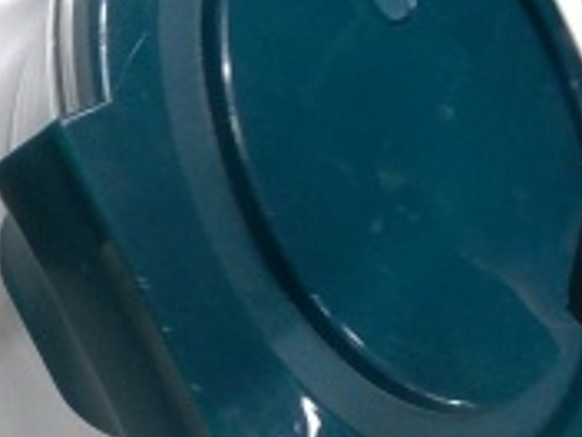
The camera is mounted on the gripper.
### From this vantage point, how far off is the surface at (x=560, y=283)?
The camera is 154 mm from the surface at (x=560, y=283).

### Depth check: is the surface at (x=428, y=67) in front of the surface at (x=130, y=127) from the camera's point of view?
No.

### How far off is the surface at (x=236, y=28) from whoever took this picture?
Depth: 106 mm.

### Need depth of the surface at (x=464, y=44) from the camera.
Somewhere near 151 mm.

